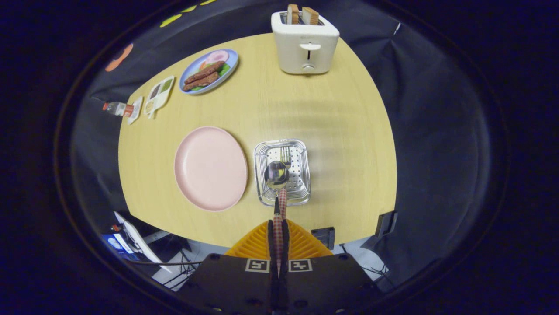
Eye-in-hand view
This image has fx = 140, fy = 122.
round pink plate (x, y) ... <210, 168>
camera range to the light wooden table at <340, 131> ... 29.3 centimeters
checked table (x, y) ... not in this picture
